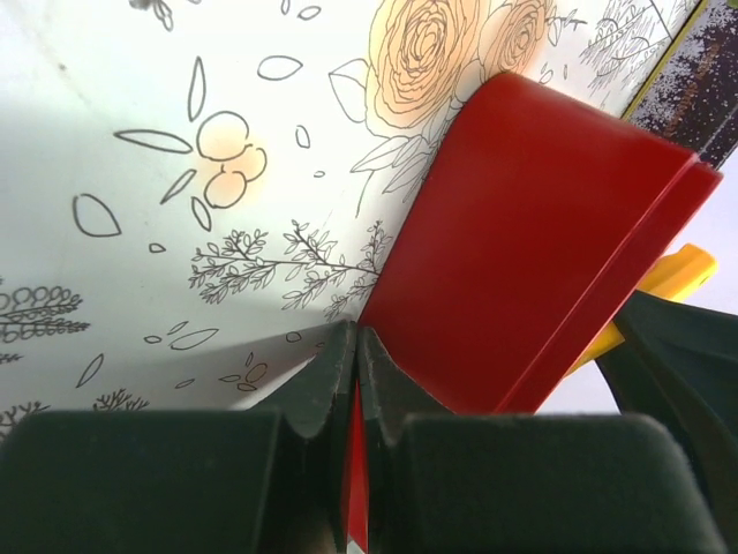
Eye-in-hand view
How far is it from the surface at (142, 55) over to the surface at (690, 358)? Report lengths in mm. About 242 mm
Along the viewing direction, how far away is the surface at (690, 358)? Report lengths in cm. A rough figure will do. About 21 cm
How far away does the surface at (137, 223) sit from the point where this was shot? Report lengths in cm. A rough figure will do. About 7 cm
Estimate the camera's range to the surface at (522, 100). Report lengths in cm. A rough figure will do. About 12 cm
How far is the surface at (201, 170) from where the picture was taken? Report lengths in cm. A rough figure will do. About 7 cm
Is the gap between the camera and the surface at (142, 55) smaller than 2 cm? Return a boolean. False
